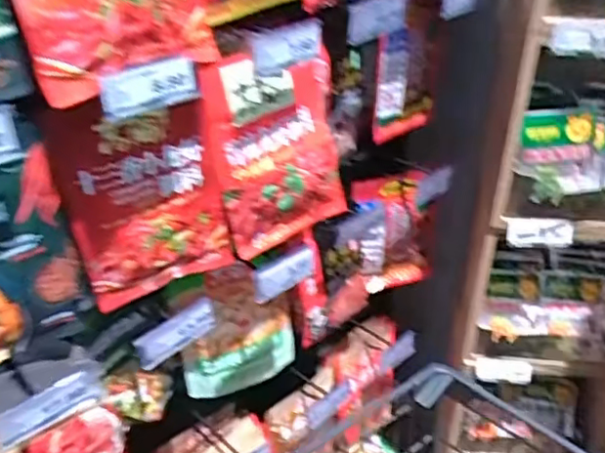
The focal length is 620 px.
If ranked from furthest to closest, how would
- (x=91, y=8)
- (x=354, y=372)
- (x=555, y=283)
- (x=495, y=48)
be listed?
(x=354, y=372) → (x=555, y=283) → (x=495, y=48) → (x=91, y=8)

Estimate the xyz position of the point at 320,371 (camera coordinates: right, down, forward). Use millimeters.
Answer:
(33, 276, 1175)

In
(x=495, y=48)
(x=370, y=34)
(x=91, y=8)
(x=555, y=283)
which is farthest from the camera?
(x=555, y=283)

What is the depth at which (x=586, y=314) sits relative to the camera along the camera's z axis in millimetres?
1057

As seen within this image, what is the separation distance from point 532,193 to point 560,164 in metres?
0.055

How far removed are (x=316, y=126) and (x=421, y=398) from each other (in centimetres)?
40.2

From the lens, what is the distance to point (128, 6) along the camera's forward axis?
0.539m

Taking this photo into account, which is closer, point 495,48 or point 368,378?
point 495,48

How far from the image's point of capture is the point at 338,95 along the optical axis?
0.853 meters

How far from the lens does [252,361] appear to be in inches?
40.38

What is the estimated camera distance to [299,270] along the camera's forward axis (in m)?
0.832

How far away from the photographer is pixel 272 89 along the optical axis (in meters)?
0.726

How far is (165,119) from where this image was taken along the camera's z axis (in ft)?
2.134

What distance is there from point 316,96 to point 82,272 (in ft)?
1.171

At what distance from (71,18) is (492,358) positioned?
0.874 metres

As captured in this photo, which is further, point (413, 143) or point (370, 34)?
point (413, 143)

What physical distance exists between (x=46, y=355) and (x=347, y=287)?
48.0 centimetres

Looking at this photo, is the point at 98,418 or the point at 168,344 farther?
the point at 98,418

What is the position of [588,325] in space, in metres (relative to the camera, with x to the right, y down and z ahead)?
(0.490, 0.170, 1.056)

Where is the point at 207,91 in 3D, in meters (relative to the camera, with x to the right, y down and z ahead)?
(-0.104, -0.149, 0.679)

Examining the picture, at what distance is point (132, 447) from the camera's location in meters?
1.014

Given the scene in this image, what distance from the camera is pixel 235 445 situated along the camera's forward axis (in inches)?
39.81

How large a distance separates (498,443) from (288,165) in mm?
805
